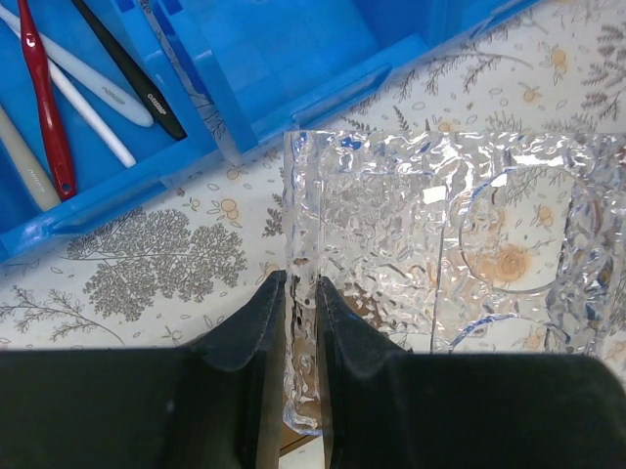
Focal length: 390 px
Estimate the camera's range to the spot at pixel (261, 168). Tell me briefly.
Answer: The range from the camera to the spot at pixel (261, 168) is 29 cm.
Estimate the camera's range to the spot at pixel (512, 117). Tell me briefly.
Answer: The range from the camera to the spot at pixel (512, 117) is 31 cm.
Estimate the camera's range to the spot at pixel (441, 233). Tell me briefly.
Answer: The range from the camera to the spot at pixel (441, 233) is 14 cm.
Estimate the camera's range to the spot at pixel (419, 85). Tell me briefly.
Answer: The range from the camera to the spot at pixel (419, 85) is 31 cm.
Estimate the camera's range to the spot at pixel (178, 249). Tell me briefly.
Answer: The range from the camera to the spot at pixel (178, 249) is 29 cm.
